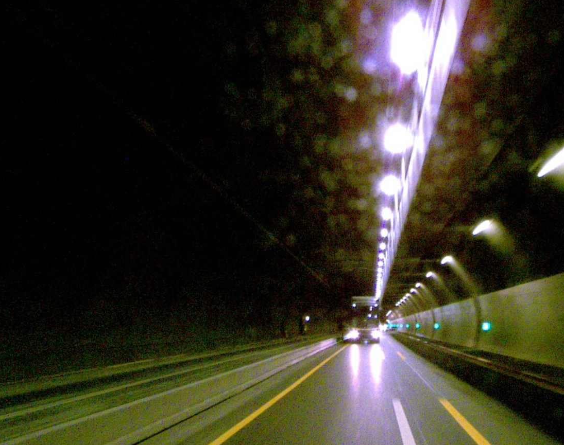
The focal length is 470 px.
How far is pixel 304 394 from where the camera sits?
1082 centimetres

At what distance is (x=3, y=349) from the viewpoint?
14840 millimetres

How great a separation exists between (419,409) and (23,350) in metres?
12.7

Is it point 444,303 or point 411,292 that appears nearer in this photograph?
point 444,303

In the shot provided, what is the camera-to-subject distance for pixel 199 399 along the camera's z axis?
852 centimetres

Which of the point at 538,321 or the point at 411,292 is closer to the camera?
the point at 538,321

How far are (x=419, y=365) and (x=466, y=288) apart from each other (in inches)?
437

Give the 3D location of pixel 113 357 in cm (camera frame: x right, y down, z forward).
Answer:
(-669, 553, 1993)

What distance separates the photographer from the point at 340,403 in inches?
371

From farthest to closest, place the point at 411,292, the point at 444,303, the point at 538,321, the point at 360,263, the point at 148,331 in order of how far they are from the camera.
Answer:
the point at 411,292, the point at 360,263, the point at 444,303, the point at 148,331, the point at 538,321

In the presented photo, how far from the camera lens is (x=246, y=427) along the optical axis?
7522 millimetres

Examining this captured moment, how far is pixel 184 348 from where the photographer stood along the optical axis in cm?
2681

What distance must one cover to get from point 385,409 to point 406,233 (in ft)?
36.1

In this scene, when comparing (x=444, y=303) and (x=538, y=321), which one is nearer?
(x=538, y=321)

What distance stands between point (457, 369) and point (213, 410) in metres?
9.87

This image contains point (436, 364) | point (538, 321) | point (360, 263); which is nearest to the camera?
point (538, 321)

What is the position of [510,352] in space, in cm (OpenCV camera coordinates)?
(980, 532, 1813)

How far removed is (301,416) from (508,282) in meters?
14.0

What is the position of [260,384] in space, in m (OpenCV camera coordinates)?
(-0.57, 4.44, 12.77)

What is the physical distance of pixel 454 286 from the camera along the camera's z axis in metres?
29.8

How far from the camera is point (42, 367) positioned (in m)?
16.1

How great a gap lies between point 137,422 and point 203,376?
9822mm

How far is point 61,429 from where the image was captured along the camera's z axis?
835cm
